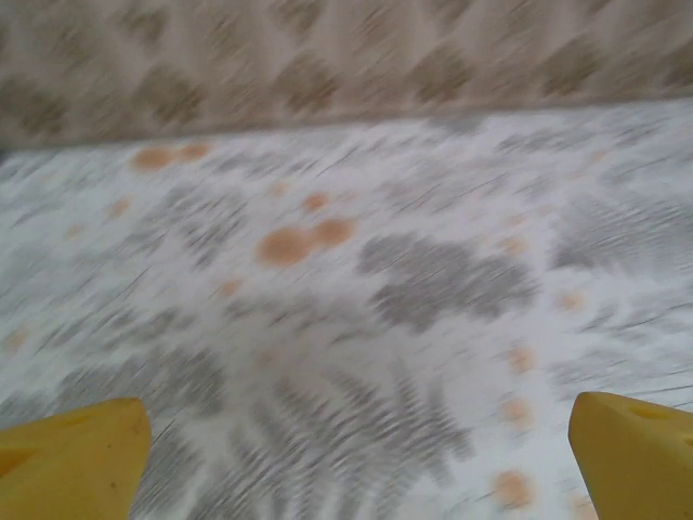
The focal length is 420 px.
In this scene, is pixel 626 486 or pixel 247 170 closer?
pixel 626 486

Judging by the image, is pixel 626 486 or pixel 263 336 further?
pixel 263 336

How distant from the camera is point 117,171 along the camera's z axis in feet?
1.308

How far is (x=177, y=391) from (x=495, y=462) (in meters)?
0.194

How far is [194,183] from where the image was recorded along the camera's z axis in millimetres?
386

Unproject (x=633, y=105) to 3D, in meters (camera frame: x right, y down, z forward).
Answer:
(0.304, -0.166, 0.446)

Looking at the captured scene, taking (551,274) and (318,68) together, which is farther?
(318,68)

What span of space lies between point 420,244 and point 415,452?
0.509 ft

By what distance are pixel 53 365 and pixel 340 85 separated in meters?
0.357

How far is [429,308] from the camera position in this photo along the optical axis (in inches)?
11.66

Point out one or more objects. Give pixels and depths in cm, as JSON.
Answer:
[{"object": "floral table cover", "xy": [357, 271], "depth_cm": 31.8}]

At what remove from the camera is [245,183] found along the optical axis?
383mm

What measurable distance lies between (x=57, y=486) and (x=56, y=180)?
417mm

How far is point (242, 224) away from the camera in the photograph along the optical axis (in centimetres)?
35.1

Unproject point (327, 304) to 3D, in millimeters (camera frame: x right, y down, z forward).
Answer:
(-16, 31, 300)

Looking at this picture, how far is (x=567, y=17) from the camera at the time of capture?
0.411 meters

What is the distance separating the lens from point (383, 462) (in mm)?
234

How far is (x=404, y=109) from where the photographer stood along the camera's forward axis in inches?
18.43
